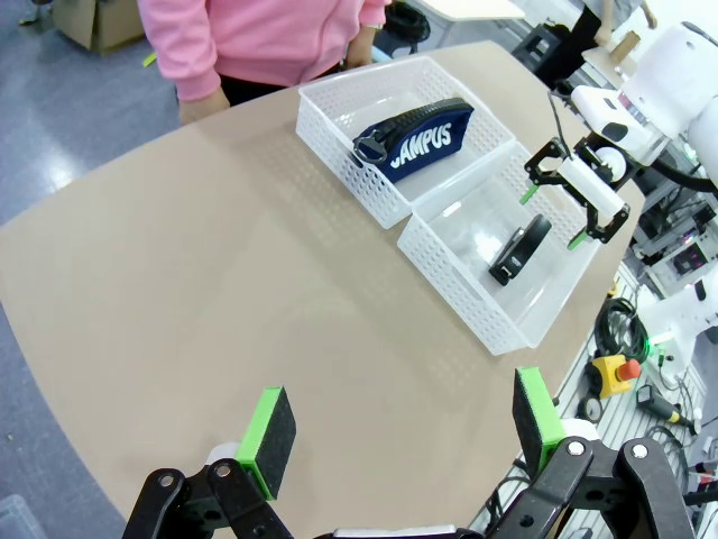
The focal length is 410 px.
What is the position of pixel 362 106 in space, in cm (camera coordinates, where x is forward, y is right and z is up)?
(60.6, 0.5, 26.8)

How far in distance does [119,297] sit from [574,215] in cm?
64.5

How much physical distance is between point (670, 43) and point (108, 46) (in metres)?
2.304

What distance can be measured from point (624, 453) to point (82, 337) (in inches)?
16.96

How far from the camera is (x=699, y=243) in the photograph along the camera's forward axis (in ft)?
6.151

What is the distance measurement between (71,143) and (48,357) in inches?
61.47

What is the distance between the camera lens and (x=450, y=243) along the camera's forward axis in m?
0.548

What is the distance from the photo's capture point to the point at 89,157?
1.384 metres

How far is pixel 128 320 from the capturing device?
365 mm

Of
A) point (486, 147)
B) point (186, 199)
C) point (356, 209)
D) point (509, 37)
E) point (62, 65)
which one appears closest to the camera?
point (186, 199)

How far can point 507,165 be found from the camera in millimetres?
628

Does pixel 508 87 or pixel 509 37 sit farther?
pixel 509 37

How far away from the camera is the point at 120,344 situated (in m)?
0.352

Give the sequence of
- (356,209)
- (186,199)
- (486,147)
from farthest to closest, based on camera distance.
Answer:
(486,147), (356,209), (186,199)

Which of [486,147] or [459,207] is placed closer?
[459,207]

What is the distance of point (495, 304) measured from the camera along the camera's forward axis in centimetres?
43.5

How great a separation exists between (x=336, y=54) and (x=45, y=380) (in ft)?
2.371

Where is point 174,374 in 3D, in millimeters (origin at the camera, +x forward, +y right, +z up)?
(359, -180, -95)

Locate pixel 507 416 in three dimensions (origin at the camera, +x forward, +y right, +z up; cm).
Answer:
(46.2, 18.3, -17.3)

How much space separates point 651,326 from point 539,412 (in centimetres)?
93.3

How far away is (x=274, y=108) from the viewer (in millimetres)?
555

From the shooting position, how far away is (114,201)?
16.18 inches

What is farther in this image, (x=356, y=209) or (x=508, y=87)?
(x=508, y=87)
